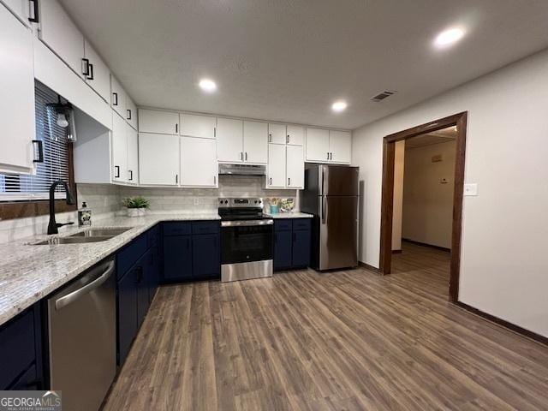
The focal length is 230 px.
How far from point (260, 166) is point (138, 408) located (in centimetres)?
304

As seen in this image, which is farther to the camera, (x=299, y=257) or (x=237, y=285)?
(x=299, y=257)

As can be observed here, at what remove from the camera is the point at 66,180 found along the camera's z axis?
85.5 inches

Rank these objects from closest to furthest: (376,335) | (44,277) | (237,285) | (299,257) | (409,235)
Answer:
(44,277), (376,335), (237,285), (299,257), (409,235)

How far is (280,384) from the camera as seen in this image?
4.98 ft

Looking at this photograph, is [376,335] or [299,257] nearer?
[376,335]

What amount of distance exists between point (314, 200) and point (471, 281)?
6.96 ft

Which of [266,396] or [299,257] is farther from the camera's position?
[299,257]

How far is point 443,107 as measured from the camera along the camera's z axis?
8.94 feet

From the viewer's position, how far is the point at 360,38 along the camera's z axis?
1.77 meters

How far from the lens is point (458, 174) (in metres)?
2.56

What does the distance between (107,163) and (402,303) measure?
135 inches

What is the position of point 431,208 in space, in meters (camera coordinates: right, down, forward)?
(3.70, 0.07, 5.48)

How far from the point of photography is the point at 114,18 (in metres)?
1.59

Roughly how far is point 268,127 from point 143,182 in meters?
2.04

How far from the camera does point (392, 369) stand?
5.41 ft

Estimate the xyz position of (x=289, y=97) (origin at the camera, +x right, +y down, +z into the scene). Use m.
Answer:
(0.19, -1.32, 2.84)

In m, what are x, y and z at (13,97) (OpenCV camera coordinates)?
(-1.24, -0.51, 1.10)

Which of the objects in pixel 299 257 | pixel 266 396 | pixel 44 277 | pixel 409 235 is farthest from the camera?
pixel 409 235

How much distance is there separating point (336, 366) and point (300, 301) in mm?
1022

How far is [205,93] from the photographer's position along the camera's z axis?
2.76 m

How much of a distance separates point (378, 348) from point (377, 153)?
2.82 meters

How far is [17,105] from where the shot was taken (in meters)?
1.13
